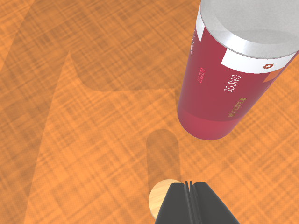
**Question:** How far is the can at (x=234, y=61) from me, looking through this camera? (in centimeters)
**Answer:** 12 centimeters

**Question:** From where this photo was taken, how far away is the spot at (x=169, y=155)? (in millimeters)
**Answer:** 233 millimeters

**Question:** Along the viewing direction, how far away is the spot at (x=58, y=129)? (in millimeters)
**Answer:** 242 millimeters

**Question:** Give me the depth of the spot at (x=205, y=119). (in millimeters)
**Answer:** 193 millimeters

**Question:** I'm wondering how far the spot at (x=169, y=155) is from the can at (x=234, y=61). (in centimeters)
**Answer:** 13 centimeters

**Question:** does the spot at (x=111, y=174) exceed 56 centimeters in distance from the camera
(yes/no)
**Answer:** no

